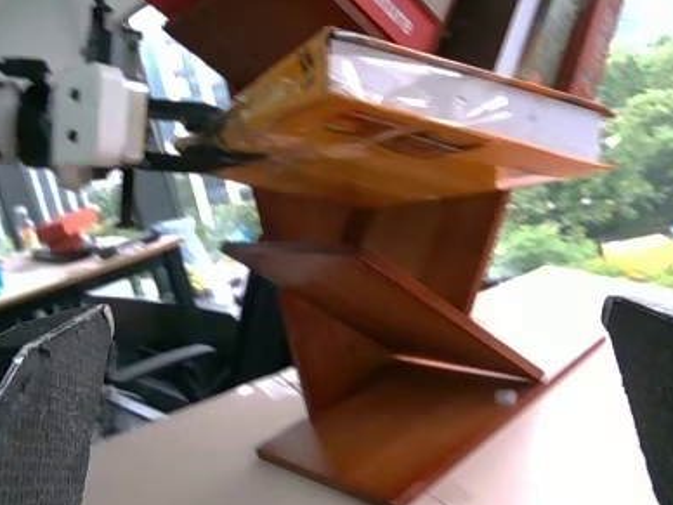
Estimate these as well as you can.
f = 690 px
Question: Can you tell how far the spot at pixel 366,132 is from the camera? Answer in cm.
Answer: 32.1 cm

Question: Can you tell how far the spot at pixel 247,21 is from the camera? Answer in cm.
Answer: 44.2 cm

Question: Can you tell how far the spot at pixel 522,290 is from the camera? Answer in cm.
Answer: 83.8 cm

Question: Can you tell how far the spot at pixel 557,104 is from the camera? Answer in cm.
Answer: 33.2 cm

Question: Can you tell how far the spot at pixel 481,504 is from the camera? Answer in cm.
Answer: 44.4 cm

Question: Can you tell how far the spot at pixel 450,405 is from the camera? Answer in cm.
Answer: 57.5 cm

